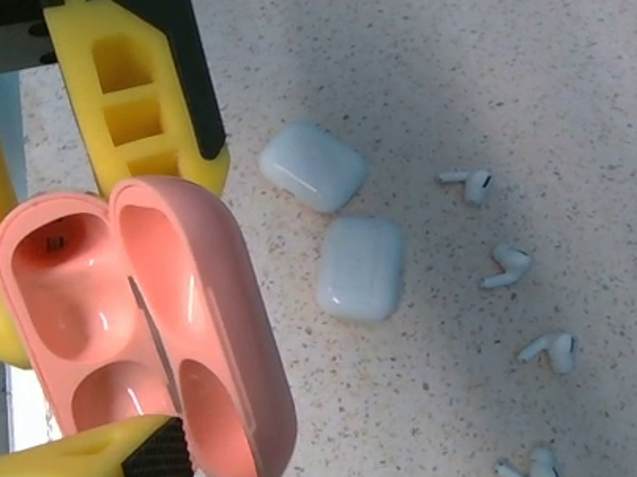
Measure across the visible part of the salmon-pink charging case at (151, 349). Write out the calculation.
Physical size ~ 4.0 cm
Opposite edges: (42, 384), (266, 313)
Size in pixels = sqrt((266 - 42)**2 + (384 - 313)**2) = 235 px
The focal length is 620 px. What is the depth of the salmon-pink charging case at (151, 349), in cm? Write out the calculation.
Distance = focal length * physical size / size in pixels = 620 * 4.0 / 235 = 10.6 cm
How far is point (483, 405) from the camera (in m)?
0.333
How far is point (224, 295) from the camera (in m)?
0.095
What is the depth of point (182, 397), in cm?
10.8
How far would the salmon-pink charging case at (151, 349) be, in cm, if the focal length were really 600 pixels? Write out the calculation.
Distance = focal length * physical size / size in pixels = 600 * 4.0 / 235 = 10.2 cm
